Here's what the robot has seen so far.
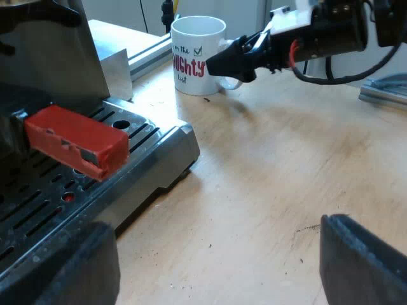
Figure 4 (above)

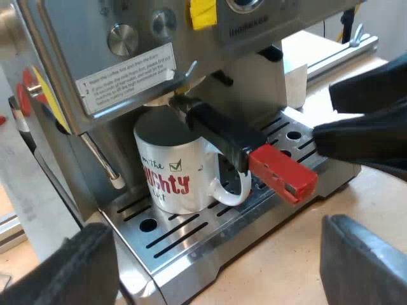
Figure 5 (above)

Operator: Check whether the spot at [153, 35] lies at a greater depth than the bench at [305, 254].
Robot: no
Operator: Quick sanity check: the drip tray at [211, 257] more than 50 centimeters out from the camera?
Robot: no
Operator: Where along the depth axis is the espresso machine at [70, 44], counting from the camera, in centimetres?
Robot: approx. 21.6 centimeters
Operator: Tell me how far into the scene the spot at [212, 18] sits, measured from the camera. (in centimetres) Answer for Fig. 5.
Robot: approx. 26.5 centimeters
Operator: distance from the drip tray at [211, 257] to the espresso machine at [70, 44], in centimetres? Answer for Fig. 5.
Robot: approx. 24.4 centimeters
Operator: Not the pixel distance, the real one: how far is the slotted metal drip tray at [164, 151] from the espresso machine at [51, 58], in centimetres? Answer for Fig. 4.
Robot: approx. 14.1 centimeters
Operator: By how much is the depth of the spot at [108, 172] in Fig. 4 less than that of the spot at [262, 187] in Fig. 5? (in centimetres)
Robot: 26.3 centimeters
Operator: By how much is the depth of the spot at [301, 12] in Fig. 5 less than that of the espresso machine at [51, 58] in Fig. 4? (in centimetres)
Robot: 5.2 centimeters
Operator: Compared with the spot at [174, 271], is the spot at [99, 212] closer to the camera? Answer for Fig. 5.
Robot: no
